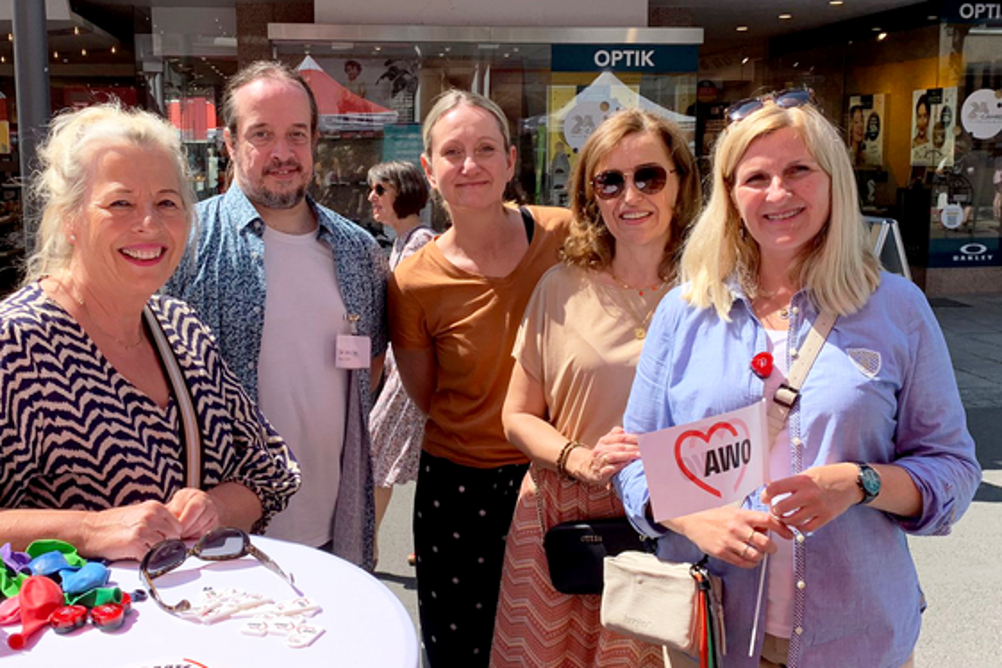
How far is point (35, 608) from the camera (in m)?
1.84
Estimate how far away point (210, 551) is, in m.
2.08
